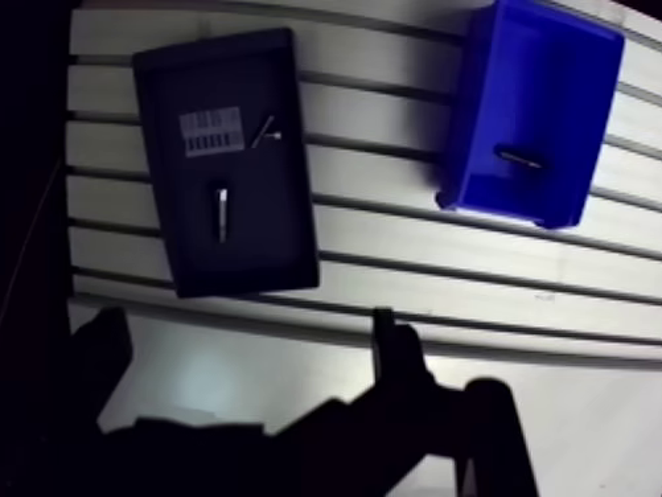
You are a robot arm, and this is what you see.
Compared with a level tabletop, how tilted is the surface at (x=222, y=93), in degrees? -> Approx. 1 degree.
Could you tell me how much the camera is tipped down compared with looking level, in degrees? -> Approx. 70 degrees.
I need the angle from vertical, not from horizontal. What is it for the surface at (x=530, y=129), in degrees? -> Approx. 88 degrees.
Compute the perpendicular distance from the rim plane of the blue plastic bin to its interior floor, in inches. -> Approx. 2.9 inches.
